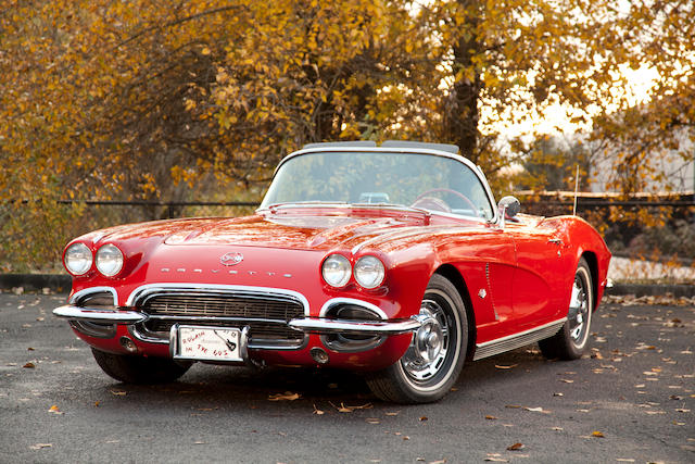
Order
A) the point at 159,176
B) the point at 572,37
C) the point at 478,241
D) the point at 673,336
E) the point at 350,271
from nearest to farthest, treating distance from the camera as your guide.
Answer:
the point at 350,271 → the point at 478,241 → the point at 673,336 → the point at 572,37 → the point at 159,176

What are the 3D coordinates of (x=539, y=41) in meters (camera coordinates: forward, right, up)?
(19.96, 2.26, 2.24)

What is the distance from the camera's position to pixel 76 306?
9530 mm

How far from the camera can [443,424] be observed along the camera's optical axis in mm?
8531

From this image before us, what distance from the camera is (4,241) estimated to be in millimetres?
24207

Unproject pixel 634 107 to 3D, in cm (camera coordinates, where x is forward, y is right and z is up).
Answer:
(2239, 380, 165)

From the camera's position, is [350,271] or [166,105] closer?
[350,271]

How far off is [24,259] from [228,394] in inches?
575

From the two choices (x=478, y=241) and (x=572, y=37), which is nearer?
(x=478, y=241)

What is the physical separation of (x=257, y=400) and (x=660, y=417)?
2209 mm

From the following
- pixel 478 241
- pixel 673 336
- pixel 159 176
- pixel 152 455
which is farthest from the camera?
pixel 159 176

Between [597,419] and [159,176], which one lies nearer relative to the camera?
[597,419]

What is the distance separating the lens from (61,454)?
726 centimetres

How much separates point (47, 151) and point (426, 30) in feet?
18.5

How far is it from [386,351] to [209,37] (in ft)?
49.6

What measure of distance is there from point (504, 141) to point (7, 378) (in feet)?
43.4

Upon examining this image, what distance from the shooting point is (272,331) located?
344 inches

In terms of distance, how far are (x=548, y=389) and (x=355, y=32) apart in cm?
934

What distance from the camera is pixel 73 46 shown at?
22716 mm

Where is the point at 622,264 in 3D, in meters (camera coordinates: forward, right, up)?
(24.26, 3.95, -0.47)

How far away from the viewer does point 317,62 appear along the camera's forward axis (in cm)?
2262

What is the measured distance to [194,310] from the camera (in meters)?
8.90

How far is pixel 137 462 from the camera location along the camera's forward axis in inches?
277
